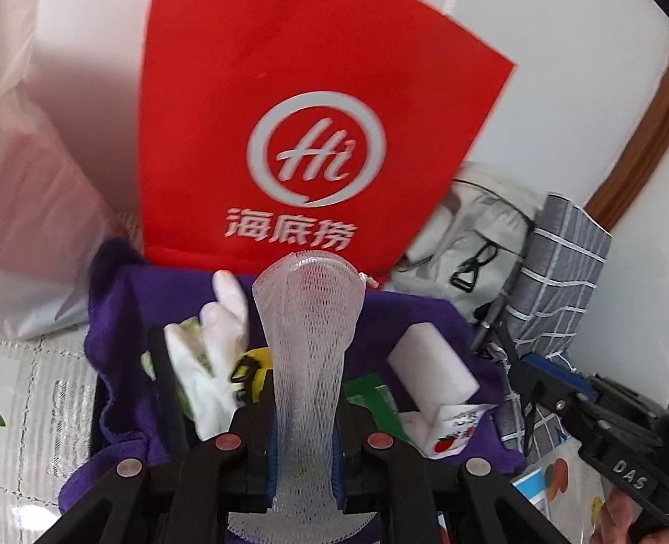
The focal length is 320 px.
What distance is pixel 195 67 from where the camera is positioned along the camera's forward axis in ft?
0.441

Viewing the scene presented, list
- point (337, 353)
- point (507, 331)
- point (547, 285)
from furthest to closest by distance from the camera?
point (507, 331) > point (547, 285) > point (337, 353)

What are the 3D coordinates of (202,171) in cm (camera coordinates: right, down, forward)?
(-8.2, -6.5, 18.5)

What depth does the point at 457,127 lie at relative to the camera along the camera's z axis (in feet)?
0.648

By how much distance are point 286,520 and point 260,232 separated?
19.1cm

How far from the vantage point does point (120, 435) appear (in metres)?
0.148

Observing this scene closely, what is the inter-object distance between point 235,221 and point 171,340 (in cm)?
9.5

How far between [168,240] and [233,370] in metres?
0.117

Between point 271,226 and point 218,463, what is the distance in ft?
0.612

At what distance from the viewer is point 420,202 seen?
0.244 meters

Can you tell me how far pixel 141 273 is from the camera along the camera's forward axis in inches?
8.72

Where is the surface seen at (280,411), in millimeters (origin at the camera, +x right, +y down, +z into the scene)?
(-15, 40, 85)

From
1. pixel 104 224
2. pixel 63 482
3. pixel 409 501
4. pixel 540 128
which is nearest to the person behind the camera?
pixel 409 501

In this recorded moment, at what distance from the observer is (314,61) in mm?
148

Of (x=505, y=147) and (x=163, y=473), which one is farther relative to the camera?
(x=505, y=147)

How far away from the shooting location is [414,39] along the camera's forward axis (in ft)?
0.480

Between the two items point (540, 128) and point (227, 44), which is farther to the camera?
point (540, 128)

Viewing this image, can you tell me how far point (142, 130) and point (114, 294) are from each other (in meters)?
0.124

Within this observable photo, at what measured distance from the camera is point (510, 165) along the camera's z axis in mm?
397

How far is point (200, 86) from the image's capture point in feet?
0.471

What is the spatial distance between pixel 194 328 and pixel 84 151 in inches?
8.64

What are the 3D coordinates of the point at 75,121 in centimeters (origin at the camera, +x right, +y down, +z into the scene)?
(-23.9, -15.3, 20.7)

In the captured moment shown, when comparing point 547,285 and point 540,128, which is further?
point 540,128
